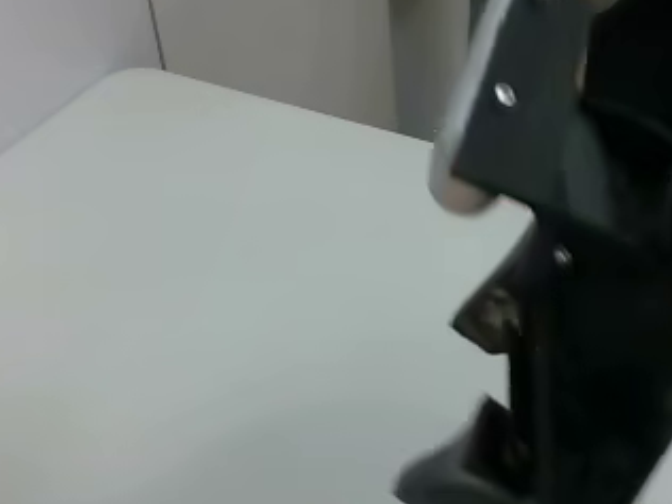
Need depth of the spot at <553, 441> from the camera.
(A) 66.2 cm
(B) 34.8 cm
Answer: (B) 34.8 cm
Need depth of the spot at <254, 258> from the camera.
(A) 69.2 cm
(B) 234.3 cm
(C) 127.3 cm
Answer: (A) 69.2 cm
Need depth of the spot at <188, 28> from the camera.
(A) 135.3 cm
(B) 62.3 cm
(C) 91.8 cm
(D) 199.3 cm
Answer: (C) 91.8 cm
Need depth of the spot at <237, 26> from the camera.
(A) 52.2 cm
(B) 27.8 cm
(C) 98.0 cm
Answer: (C) 98.0 cm
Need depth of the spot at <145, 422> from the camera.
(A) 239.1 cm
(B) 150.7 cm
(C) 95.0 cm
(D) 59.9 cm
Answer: (D) 59.9 cm
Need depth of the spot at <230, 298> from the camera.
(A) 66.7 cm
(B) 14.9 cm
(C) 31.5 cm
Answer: (A) 66.7 cm
